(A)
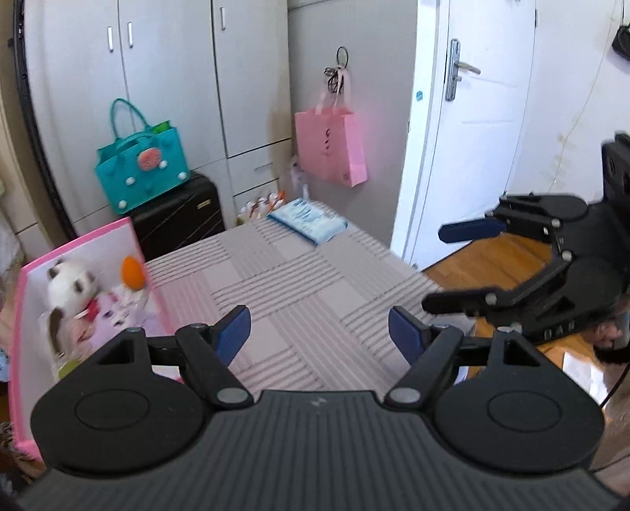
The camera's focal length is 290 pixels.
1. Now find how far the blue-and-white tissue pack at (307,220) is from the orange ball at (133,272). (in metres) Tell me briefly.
approx 0.305 m
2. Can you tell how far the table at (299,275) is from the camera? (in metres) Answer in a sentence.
The camera is 0.434 m from the table at (299,275).
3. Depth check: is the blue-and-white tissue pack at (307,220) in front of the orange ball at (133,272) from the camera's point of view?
No
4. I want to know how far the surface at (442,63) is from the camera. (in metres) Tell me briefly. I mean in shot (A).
Somewhere near 0.722 m.
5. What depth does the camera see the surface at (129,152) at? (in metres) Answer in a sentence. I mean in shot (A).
The surface at (129,152) sits about 0.718 m away.
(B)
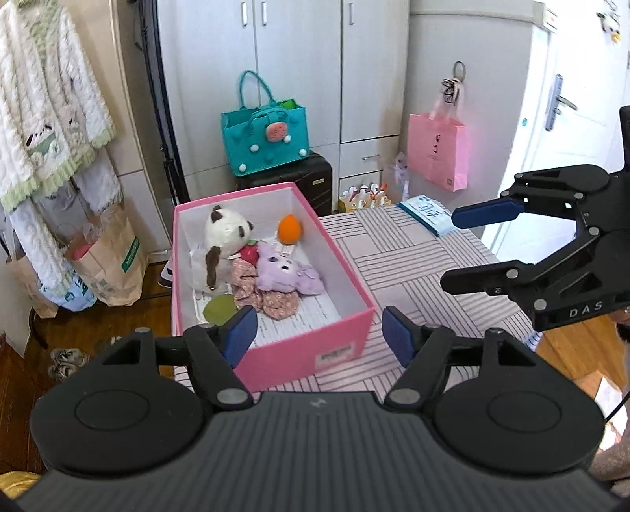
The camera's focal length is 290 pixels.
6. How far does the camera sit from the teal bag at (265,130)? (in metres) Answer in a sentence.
The depth is 0.920 m.
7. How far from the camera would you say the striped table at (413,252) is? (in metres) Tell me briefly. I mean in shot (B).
Approximately 0.521 m.
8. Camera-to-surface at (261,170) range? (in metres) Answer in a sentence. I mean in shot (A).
It's roughly 1.321 m from the lens.
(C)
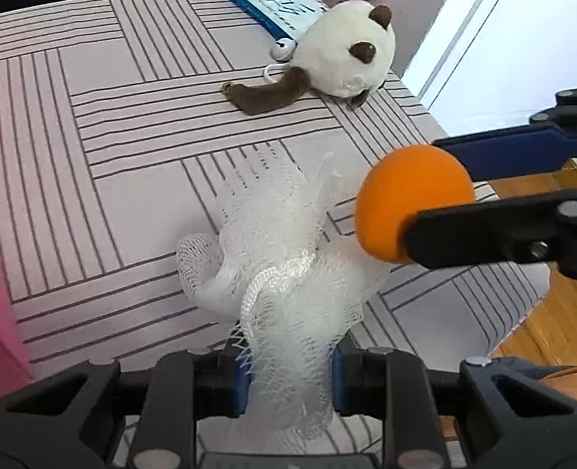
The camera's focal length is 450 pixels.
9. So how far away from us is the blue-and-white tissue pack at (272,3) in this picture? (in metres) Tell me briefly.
Around 0.375 m.
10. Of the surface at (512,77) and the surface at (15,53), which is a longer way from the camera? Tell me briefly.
The surface at (512,77).
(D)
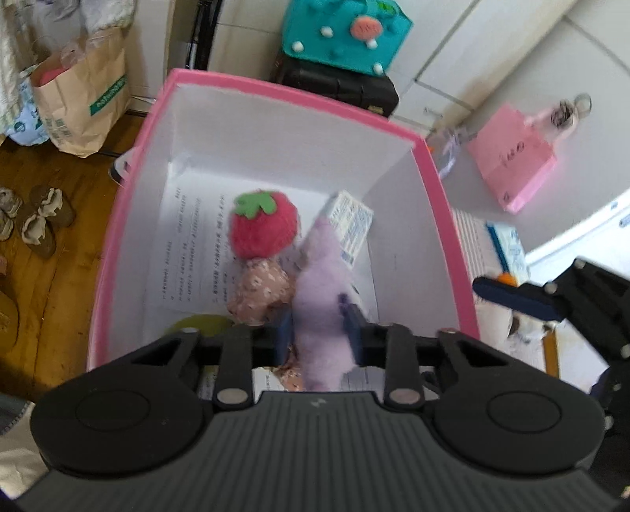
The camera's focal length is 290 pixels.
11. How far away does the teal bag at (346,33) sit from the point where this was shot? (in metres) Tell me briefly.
Close to 0.570 m.
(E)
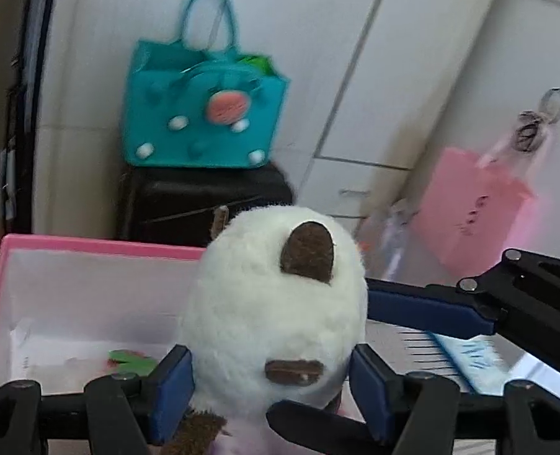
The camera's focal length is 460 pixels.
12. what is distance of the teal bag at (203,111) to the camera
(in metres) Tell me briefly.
Close to 0.817 m.
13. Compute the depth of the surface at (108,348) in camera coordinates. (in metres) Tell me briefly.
Somewhere near 0.354 m.
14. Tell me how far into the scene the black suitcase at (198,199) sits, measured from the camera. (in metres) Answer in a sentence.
I'd estimate 0.876 m.
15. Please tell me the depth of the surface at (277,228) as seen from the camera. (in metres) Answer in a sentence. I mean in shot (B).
I'd estimate 0.481 m.
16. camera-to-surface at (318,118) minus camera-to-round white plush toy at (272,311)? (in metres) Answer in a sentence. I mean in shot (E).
That's about 0.997 m.
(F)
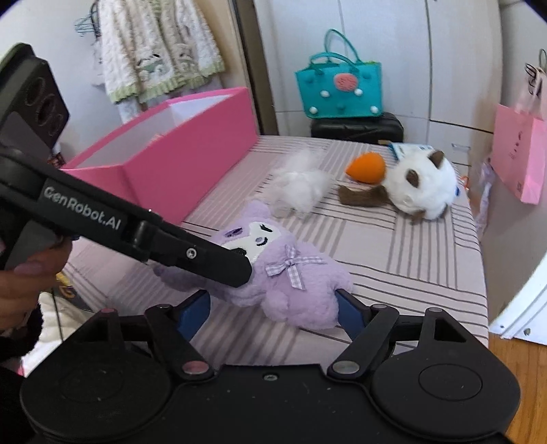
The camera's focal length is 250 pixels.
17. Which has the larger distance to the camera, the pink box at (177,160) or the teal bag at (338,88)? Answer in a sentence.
It would be the teal bag.
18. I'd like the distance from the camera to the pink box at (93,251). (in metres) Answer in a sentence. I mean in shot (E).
It's 0.302 m away.
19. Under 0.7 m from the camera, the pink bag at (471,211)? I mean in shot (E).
No
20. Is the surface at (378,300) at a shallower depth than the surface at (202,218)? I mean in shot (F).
Yes
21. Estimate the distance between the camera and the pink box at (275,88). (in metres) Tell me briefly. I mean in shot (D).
0.181 m.
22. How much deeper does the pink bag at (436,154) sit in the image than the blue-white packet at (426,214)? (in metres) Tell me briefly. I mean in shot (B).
Roughly 0.479 m farther from the camera.
